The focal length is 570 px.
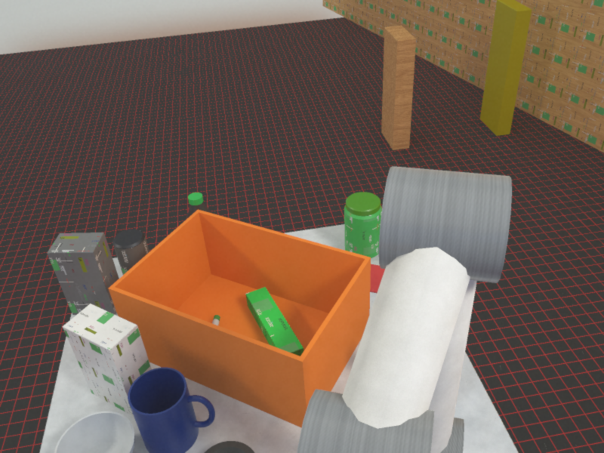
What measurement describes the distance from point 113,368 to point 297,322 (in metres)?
0.365

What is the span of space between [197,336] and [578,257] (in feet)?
6.614

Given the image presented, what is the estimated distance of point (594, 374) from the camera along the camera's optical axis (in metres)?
1.927

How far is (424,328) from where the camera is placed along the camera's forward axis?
0.434 m

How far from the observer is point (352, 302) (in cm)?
97.2

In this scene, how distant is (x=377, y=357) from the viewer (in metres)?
0.438

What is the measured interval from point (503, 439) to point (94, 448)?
653mm

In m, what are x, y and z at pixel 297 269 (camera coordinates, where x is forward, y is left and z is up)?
(1.101, 0.008, -0.083)

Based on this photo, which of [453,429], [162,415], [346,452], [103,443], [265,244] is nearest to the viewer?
[346,452]

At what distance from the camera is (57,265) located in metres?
1.092

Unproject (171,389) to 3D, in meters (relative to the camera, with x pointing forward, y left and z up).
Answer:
(0.929, 0.214, -0.269)

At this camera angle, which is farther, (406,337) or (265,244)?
(265,244)

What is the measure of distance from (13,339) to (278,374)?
174.4 centimetres

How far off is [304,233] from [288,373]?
53.9cm

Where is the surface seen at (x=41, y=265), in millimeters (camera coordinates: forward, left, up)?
(2580, 1191, -177)

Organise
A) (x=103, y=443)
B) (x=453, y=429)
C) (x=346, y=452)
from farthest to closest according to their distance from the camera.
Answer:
(x=103, y=443), (x=453, y=429), (x=346, y=452)

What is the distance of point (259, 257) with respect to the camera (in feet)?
3.733

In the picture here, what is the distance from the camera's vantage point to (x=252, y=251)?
3.732 feet

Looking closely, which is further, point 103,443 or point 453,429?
point 103,443

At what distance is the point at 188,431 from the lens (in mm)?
889

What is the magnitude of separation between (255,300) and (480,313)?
52.46 inches

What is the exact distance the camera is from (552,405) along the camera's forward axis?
183.6cm

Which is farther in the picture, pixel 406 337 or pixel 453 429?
pixel 453 429
